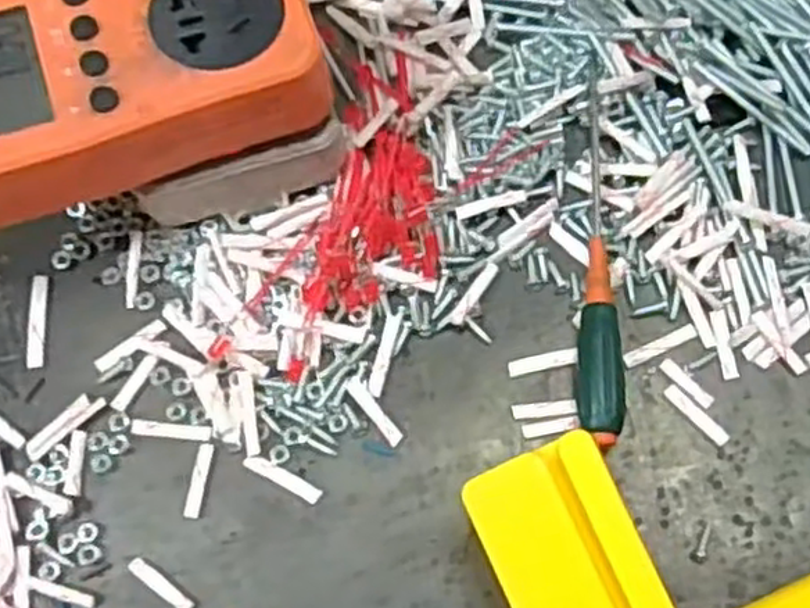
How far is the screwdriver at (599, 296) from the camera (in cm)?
33.8
